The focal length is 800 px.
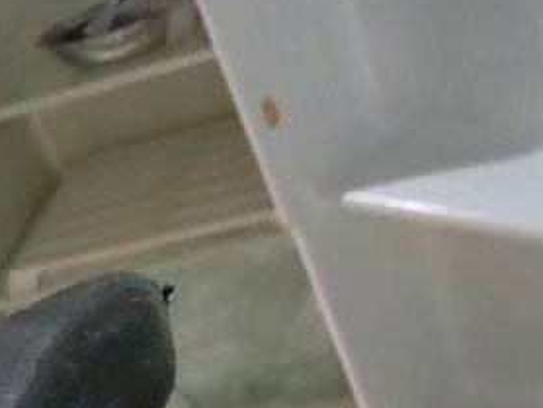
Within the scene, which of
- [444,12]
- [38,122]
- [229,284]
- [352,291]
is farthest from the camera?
[38,122]

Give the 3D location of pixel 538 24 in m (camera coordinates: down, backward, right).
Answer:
(-0.085, -0.370, 0.126)

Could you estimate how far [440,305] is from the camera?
0.507 metres

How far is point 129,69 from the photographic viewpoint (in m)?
0.672

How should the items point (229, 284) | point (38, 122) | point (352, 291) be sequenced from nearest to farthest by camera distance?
point (352, 291), point (229, 284), point (38, 122)

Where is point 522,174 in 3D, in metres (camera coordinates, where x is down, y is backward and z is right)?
(-0.015, -0.388, 0.125)

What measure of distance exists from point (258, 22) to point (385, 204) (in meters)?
0.112

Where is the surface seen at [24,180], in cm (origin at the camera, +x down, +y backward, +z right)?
(-2.3, -92.6, -27.2)

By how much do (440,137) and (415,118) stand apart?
0.76 inches

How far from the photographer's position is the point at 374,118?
45.0cm

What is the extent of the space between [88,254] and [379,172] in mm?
412

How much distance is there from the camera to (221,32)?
40.4 cm

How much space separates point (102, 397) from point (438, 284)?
0.440m

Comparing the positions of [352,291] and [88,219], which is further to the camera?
[88,219]

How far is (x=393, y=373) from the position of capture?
20.31 inches

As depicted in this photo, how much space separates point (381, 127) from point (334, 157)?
0.105ft

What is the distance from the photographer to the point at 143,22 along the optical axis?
68.0cm

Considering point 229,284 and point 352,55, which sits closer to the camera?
point 352,55

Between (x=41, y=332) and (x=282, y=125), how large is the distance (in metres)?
0.358

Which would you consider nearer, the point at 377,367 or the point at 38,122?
the point at 377,367

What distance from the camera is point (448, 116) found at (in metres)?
0.428

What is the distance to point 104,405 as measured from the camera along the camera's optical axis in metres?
0.081

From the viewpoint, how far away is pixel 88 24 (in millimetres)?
737
